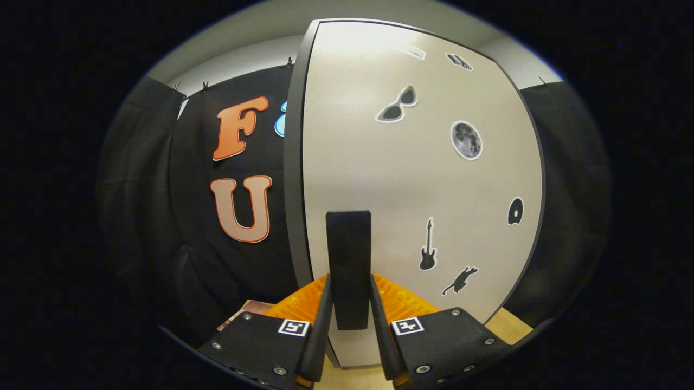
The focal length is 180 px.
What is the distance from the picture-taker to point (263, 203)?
0.622 metres

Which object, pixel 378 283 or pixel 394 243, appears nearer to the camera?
pixel 378 283

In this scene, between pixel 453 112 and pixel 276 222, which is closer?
pixel 453 112

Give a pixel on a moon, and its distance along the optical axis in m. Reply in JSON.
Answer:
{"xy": [466, 140], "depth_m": 0.143}

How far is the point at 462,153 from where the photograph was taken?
0.144 m

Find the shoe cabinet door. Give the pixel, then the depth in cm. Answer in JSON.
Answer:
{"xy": [412, 179], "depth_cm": 14.8}

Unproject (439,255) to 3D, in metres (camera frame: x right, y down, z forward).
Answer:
(0.091, 0.064, 0.160)

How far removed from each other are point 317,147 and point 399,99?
0.308ft

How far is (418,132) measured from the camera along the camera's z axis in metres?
0.142

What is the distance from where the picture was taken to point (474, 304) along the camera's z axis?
17.7 cm

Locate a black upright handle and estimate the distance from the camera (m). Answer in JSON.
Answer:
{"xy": [348, 254], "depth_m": 0.124}

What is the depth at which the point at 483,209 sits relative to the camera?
0.510 ft

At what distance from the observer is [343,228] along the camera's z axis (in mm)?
123

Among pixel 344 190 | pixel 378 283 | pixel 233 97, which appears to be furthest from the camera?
pixel 233 97

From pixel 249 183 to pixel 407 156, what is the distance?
64.1 cm

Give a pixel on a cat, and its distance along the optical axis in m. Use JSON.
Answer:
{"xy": [460, 280], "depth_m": 0.167}

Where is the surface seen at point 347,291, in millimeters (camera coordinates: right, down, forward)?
(-3, 82, 125)

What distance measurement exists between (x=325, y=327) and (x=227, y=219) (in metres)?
0.754

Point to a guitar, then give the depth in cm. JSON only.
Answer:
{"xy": [428, 246], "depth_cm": 15.8}

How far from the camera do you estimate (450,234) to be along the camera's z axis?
0.515 feet

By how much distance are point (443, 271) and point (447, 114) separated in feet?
0.624

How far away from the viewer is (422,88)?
0.134m
